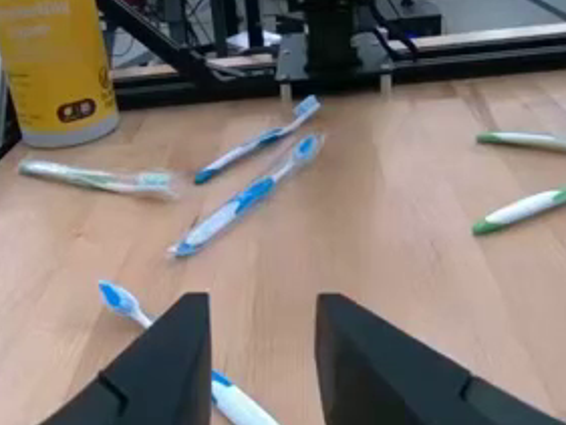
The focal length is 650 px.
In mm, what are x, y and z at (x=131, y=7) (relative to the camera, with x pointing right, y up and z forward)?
(-168, 227, 703)

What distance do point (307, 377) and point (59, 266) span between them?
0.21 meters

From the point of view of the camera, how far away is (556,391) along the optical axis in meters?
0.31

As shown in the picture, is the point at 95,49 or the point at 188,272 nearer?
the point at 188,272

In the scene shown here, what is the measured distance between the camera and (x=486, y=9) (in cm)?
436.6

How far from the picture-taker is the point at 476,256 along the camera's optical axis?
416 mm

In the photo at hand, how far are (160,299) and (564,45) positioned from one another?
1.818ft

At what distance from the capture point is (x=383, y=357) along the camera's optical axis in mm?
82

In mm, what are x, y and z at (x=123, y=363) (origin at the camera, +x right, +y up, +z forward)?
(-19, -18, 75)

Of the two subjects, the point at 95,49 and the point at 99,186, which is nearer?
the point at 99,186

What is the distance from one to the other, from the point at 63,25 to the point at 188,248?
0.983 feet

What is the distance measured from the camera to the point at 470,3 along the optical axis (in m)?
4.53

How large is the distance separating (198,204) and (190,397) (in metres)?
0.45

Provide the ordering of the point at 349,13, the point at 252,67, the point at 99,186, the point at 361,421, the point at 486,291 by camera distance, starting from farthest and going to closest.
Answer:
1. the point at 252,67
2. the point at 349,13
3. the point at 99,186
4. the point at 486,291
5. the point at 361,421

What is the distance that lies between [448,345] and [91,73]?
459 millimetres

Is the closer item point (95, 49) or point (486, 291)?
point (486, 291)

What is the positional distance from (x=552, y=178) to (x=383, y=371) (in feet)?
1.51

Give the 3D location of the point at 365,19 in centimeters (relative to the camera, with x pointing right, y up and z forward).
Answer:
(9.3, 22.5, 77.2)

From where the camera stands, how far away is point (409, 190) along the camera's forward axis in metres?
0.50

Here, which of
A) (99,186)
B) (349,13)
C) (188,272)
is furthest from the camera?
(349,13)

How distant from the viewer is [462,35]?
33.26 inches

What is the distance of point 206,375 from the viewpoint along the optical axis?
85mm

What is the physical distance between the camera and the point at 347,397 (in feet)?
0.30
